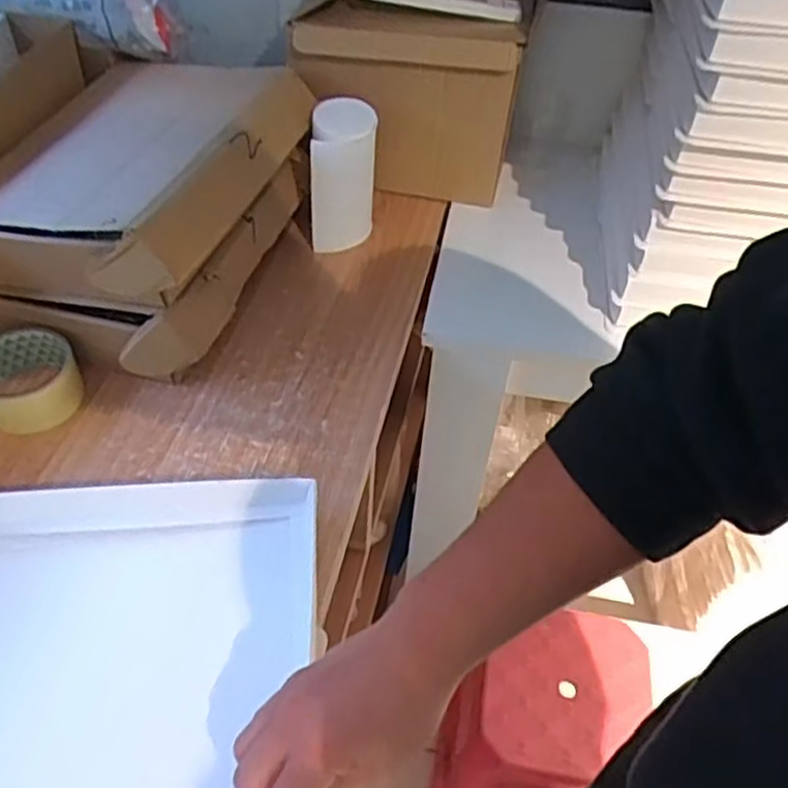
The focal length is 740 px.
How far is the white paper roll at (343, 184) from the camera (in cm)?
77.8
